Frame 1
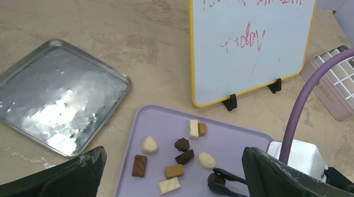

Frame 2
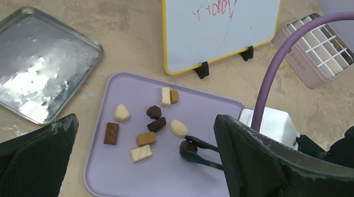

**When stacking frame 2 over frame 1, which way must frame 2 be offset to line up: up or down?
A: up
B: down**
B

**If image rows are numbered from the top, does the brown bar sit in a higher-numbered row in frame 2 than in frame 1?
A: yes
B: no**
B

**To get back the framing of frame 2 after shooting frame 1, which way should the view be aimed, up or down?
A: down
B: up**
A

